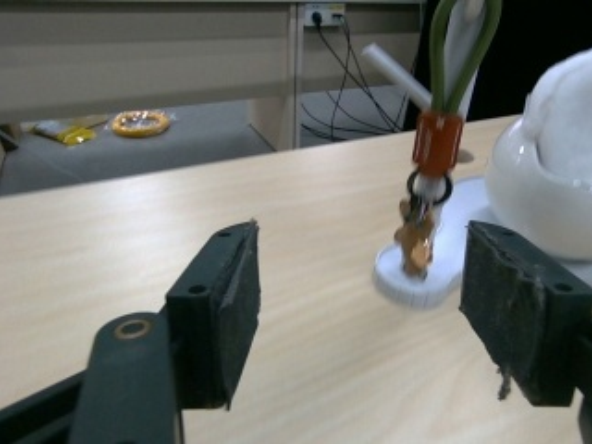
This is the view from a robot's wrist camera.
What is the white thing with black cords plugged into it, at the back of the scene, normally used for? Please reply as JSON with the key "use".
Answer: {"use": "supplying electricity to plugged-in devices"}
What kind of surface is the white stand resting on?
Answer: It is resting on a light wood-coloured tabletop.
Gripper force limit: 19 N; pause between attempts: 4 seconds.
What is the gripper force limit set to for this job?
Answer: 19 N
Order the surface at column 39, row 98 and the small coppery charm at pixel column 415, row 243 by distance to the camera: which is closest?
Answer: the small coppery charm at pixel column 415, row 243
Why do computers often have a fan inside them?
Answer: The fan moves air through the computer to keep its parts from overheating.
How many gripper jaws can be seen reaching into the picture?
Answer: There are two gripper jaws in view.
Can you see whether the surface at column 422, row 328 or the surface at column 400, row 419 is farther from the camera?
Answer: the surface at column 422, row 328
